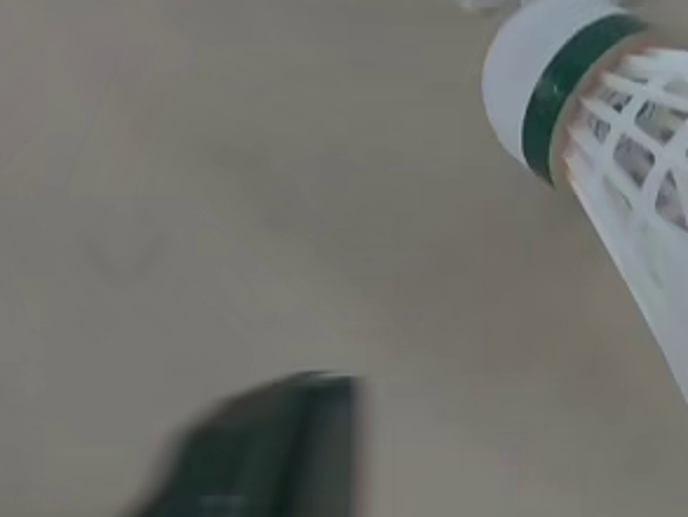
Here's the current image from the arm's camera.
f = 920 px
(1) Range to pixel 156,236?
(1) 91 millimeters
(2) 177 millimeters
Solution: (2)
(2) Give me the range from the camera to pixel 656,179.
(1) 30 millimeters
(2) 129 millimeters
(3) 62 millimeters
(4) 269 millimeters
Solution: (2)
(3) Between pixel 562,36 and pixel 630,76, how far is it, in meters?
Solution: 0.012 meters
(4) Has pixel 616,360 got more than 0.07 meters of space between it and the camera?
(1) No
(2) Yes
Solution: (2)
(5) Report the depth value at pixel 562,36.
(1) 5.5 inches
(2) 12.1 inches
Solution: (1)
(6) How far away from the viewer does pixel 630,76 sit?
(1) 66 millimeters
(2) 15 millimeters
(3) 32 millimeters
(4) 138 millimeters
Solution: (4)
